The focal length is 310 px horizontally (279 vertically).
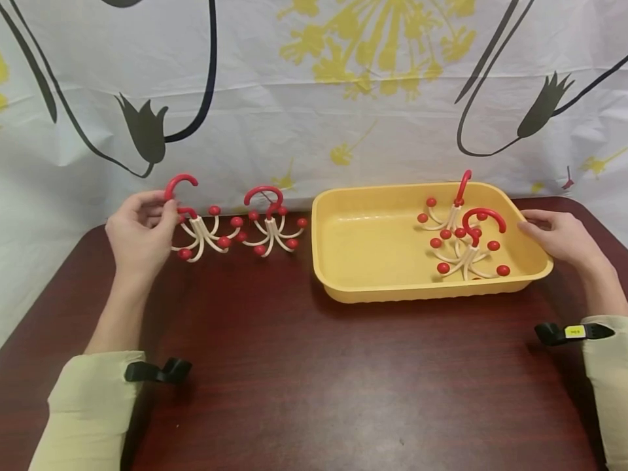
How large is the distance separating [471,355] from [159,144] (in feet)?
1.800

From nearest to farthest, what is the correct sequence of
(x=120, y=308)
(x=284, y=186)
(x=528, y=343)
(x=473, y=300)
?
(x=120, y=308) → (x=528, y=343) → (x=473, y=300) → (x=284, y=186)

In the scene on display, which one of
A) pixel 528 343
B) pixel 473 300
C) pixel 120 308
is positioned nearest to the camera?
pixel 120 308

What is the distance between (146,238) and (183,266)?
0.181 m

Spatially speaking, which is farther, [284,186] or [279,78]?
[284,186]

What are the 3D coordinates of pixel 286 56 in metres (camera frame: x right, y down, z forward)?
(-0.034, -0.255, 0.407)

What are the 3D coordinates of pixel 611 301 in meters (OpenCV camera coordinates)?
(0.351, 0.087, 0.335)

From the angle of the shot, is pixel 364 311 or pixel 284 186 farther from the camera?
pixel 284 186

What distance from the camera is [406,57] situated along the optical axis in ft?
1.336

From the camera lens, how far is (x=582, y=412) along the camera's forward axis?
34.0 centimetres

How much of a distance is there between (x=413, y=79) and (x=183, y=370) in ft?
1.654

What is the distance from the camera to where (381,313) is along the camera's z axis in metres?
0.467

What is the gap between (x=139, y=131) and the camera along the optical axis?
459 mm

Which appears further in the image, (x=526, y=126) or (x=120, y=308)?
(x=526, y=126)

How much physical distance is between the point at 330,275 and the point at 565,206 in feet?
1.733

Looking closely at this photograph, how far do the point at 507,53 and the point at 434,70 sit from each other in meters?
0.098

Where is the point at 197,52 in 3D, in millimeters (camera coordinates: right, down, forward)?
(-137, -243, 390)

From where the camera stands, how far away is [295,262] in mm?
553

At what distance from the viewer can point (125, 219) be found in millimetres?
388

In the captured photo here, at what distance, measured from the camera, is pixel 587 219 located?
0.568 meters

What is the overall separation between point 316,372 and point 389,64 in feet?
1.530

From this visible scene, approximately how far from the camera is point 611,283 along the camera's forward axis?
34.3 cm

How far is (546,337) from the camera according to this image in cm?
36.3
